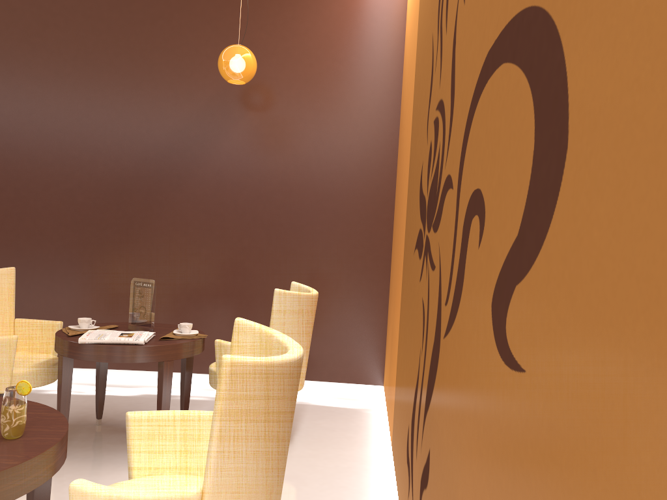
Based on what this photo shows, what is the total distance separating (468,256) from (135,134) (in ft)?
14.1

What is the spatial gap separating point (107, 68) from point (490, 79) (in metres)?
4.55

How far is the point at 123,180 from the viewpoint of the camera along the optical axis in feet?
16.3

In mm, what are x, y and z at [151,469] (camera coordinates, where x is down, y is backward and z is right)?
(765, -2016, -635)

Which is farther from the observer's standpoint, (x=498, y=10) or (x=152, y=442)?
(x=152, y=442)

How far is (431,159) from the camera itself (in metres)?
2.22

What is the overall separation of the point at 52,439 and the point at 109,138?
3746 mm

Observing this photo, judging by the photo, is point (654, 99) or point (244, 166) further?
point (244, 166)

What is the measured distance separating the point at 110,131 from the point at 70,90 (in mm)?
469

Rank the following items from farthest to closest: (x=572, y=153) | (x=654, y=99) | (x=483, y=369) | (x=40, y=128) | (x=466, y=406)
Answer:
(x=40, y=128), (x=466, y=406), (x=483, y=369), (x=572, y=153), (x=654, y=99)

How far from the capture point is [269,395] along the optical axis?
4.97 ft

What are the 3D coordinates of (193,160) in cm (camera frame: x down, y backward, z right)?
(-78, -500, -121)

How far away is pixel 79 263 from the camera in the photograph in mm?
4943

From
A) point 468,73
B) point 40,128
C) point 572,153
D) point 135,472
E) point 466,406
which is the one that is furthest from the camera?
point 40,128

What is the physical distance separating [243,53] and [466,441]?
12.4ft

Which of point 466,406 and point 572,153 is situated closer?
point 572,153

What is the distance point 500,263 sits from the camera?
994 mm

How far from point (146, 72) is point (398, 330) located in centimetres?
319

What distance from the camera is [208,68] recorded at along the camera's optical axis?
4.99 metres

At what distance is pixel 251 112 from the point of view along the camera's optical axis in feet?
16.4

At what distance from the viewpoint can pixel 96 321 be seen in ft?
16.3

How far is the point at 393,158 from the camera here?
4.97 m

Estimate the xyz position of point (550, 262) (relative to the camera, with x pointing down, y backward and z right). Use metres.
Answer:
(0.02, -0.73, 0.27)
